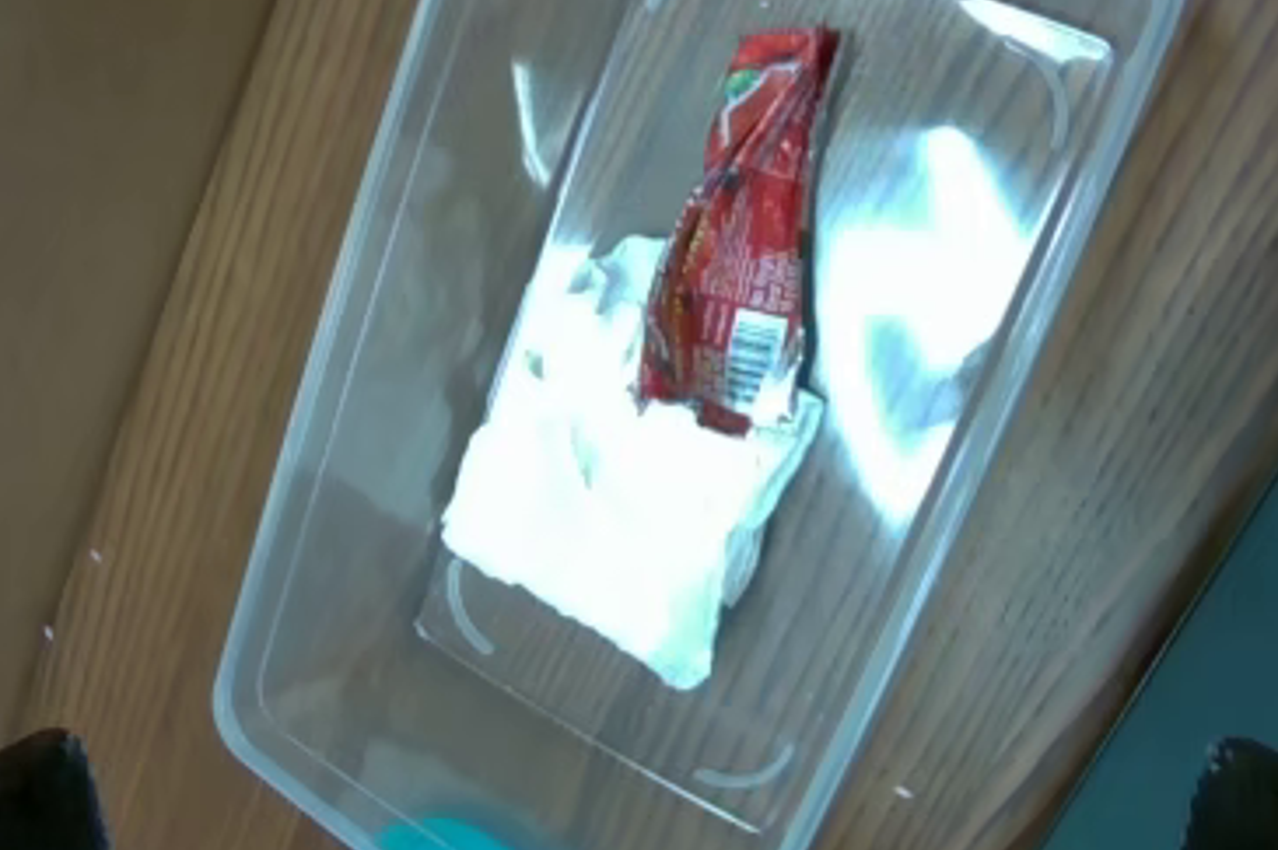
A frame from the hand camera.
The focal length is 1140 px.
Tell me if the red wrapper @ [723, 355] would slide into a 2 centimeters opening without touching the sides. no
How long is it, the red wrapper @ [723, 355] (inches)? 5.1 inches
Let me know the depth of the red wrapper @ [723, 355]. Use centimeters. 35.5 centimeters
